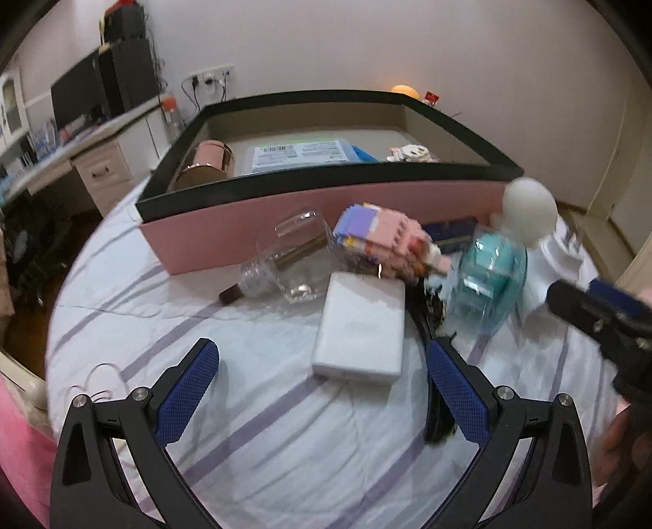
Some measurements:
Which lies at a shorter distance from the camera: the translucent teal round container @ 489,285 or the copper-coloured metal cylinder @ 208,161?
the translucent teal round container
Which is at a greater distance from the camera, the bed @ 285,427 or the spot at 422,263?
the spot at 422,263
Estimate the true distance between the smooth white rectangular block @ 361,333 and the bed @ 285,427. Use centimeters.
about 5.4 centimeters
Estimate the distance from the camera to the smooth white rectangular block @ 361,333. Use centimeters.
about 10.6 centimeters
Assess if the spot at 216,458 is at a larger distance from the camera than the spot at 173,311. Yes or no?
no
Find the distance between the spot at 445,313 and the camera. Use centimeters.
about 12.0 centimeters
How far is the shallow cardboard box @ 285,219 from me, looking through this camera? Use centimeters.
about 13.6 centimeters
